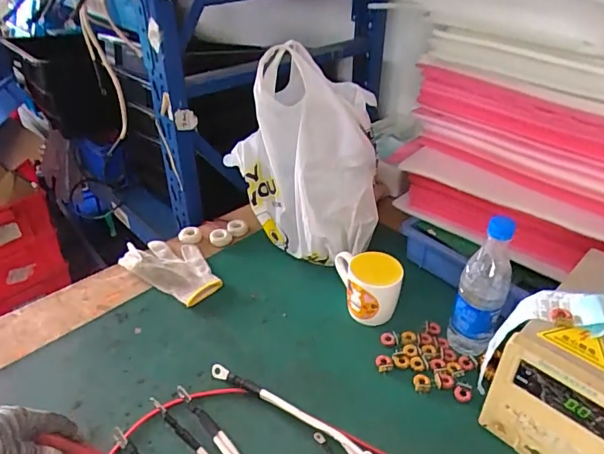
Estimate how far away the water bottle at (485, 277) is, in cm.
67.6
